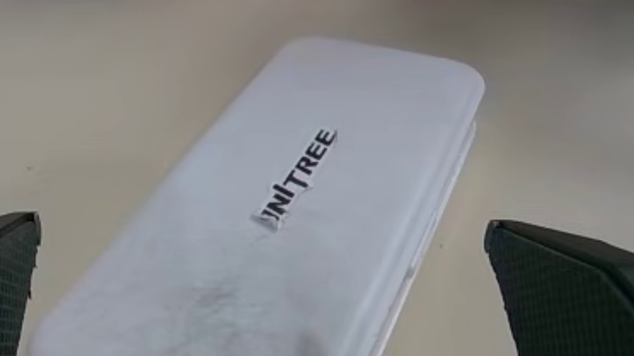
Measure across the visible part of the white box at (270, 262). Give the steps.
Actual size ≈ 6.8 cm
Edge pixels: (144, 206), (395, 317)
Apparent size = √((395 − 144)² + (317 − 206)²) = 274 px
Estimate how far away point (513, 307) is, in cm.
9.7
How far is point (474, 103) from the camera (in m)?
0.20
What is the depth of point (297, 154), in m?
0.19
